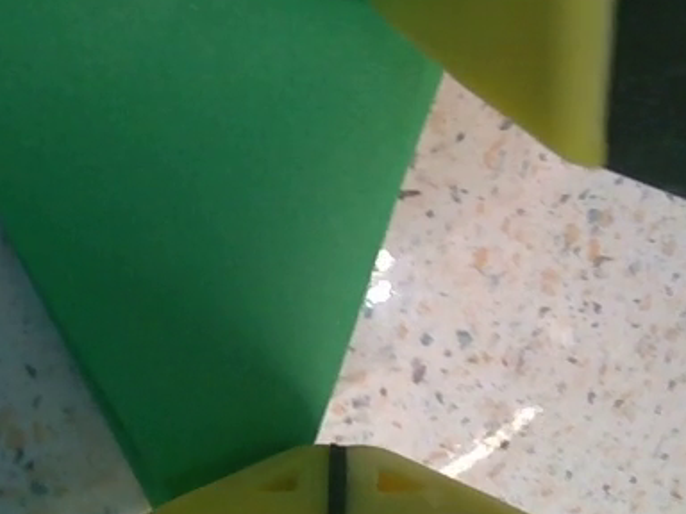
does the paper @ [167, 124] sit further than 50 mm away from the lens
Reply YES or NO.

YES

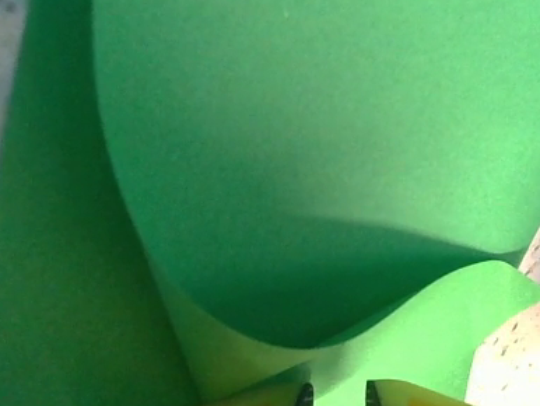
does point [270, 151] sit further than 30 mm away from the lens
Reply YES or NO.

YES

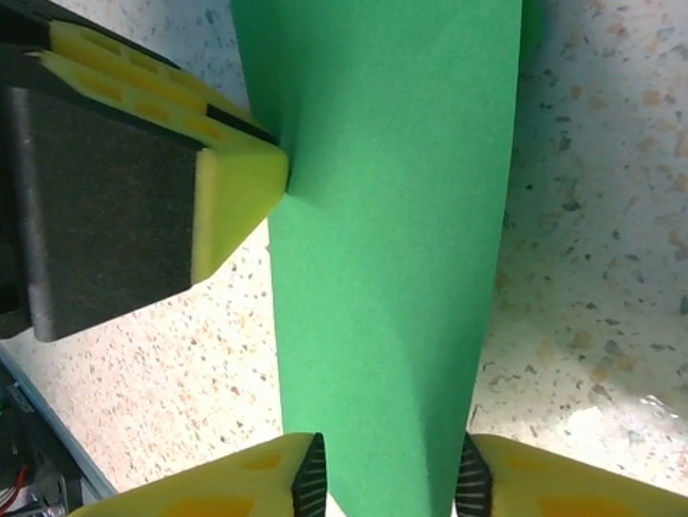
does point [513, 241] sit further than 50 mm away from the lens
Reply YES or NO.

YES

